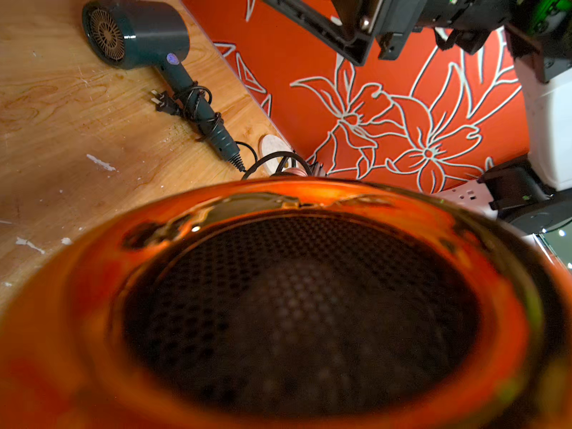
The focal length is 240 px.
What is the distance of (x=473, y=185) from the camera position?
0.406 metres

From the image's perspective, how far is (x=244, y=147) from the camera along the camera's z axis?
492 millimetres

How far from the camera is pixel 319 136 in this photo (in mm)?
676

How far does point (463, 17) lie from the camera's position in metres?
0.175

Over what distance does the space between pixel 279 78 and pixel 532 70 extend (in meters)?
0.520

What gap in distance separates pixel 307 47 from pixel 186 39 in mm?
297

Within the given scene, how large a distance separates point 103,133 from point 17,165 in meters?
0.086

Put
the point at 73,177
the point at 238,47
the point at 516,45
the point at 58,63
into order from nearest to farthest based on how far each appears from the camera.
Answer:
1. the point at 516,45
2. the point at 73,177
3. the point at 58,63
4. the point at 238,47

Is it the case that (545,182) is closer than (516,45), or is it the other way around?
(516,45)

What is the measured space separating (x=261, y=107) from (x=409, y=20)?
56.8 cm

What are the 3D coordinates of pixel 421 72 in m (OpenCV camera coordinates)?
(0.309, -0.303, 0.519)

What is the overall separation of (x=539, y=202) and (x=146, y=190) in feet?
1.770

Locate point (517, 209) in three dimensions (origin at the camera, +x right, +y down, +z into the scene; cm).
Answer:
(35.6, -0.7, 34.5)

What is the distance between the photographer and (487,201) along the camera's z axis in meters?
0.379

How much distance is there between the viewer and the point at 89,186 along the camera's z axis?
273 mm

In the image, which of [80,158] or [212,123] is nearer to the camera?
[80,158]

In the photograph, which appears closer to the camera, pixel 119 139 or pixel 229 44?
pixel 119 139

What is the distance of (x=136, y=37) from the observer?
12.25 inches

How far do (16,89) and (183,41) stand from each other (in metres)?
0.206

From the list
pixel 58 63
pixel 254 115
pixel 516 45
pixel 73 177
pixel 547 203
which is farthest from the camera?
pixel 254 115

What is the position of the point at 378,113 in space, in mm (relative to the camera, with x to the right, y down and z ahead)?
(238, -244, 597)

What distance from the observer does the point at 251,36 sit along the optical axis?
22.64 inches

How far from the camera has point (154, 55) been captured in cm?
34.0
